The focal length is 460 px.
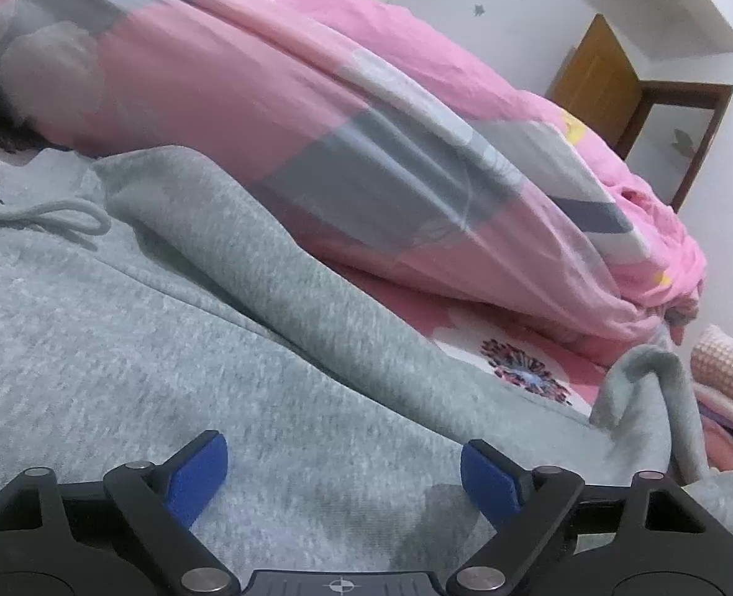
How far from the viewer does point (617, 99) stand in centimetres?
234.9

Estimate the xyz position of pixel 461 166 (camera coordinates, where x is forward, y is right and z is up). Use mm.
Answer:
(408, 87, 120)

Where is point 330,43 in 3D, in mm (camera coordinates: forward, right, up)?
(349, -28, 215)

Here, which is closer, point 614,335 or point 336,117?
point 336,117

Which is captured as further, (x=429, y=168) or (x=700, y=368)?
(x=700, y=368)

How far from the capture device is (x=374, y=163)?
38.4 centimetres

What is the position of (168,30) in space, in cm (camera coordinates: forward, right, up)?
(30.4, -15.4, 21.8)

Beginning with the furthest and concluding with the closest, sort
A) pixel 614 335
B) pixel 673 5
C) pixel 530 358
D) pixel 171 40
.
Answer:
pixel 673 5
pixel 614 335
pixel 530 358
pixel 171 40

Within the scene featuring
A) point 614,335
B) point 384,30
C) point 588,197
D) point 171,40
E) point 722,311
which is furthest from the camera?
point 722,311

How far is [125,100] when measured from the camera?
31.5 centimetres

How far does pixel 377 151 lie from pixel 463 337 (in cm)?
21.3

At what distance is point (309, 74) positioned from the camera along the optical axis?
34.6cm

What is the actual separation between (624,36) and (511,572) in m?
3.24

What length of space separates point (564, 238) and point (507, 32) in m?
2.33

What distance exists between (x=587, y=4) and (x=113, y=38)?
9.481 ft

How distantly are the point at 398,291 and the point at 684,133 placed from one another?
2751 millimetres

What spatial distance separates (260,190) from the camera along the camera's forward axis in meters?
0.38

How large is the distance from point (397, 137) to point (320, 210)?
94 millimetres

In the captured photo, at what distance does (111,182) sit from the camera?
0.26 m

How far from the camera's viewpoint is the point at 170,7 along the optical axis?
30.1cm

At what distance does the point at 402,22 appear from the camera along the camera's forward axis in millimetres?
414

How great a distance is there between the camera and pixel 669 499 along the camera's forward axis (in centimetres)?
7.6

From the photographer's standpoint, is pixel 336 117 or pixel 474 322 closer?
pixel 336 117
